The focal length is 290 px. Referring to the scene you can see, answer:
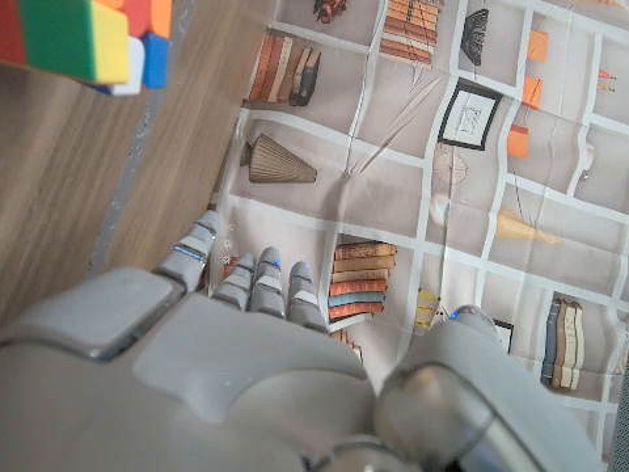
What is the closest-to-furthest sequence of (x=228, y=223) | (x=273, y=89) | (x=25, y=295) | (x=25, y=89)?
(x=25, y=89), (x=25, y=295), (x=228, y=223), (x=273, y=89)

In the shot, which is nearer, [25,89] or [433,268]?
[25,89]

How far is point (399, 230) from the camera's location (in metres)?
0.524

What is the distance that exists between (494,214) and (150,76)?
0.603 m

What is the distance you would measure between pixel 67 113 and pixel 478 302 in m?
0.610

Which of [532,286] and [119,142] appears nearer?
[119,142]

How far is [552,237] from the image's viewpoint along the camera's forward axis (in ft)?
1.958

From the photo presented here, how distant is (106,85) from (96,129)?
10.3cm

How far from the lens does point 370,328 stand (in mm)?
527

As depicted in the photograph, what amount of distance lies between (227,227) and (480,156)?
489mm

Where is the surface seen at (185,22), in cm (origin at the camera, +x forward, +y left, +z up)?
(24.2, 10.7, 16.3)

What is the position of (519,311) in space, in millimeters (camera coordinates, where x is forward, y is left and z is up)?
(581, -392, -135)

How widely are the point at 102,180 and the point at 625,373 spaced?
35.75 inches

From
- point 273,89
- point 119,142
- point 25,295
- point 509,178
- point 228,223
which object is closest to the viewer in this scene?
point 25,295

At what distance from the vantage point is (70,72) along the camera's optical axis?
0.250ft

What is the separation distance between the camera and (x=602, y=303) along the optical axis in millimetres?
617

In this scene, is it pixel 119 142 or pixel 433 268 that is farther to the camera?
pixel 433 268

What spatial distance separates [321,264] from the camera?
0.518m

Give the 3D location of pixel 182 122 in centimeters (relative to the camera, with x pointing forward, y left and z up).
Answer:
(29.0, 13.3, 10.5)

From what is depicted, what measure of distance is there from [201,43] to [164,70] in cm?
20.0

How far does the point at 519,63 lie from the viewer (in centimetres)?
61.0

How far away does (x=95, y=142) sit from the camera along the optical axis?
172mm

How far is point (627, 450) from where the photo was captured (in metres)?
0.598
